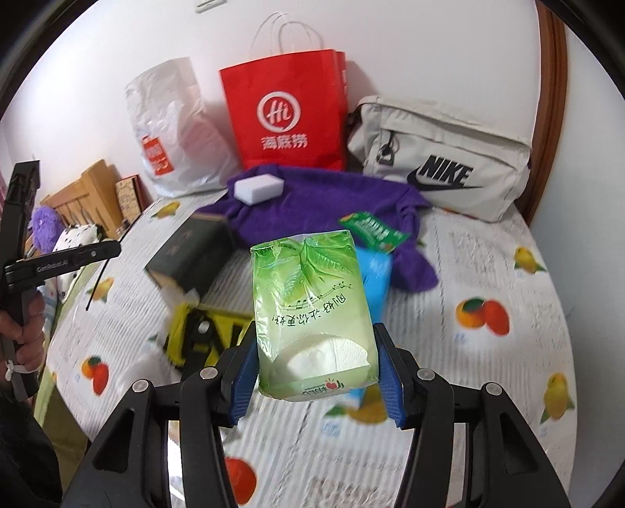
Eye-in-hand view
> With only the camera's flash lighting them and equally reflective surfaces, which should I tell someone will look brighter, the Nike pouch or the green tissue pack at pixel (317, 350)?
the green tissue pack
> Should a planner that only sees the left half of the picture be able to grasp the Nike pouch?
no
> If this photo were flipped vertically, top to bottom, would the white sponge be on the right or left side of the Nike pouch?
left
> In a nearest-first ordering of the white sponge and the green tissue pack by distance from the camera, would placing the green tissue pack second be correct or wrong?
wrong
